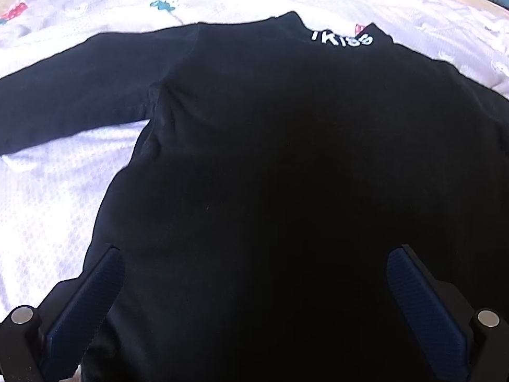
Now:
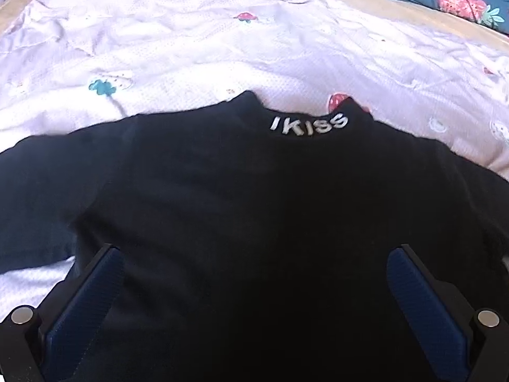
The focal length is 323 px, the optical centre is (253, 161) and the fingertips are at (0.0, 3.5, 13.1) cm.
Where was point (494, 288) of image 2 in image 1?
out of view
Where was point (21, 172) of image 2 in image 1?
[91, 60]
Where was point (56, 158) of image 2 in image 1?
[129, 48]
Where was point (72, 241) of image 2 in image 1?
[151, 102]
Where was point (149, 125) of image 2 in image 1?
[210, 30]
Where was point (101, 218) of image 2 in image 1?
[179, 86]
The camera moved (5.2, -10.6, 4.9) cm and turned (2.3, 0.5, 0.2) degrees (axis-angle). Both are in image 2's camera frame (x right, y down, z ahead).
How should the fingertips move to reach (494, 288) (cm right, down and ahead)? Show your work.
Match in image 1: out of view, so can't triangulate
Depth ≈ 22.8 cm
Right of the camera ≈ 23.3 cm
Down from the camera ≈ 12.3 cm
From the fingertips = (right, down, depth) − fingertips = (23.3, 12.3, 22.8) − (0.0, 3.5, 13.1) = (23.3, 8.8, 9.7) cm
Would closing now pinch that exact spot? no
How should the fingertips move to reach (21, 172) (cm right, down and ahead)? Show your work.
Match in image 1: (91, 60)
Lens distortion: too large to triangulate
Depth ≈ 25.4 cm
Right of the camera ≈ -22.6 cm
Down from the camera ≈ 1.1 cm
From the fingertips = (right, down, depth) − fingertips = (-22.6, 1.1, 25.4) − (0.0, 3.5, 13.1) = (-22.6, -2.4, 12.3) cm
Would closing now pinch that exact spot? no
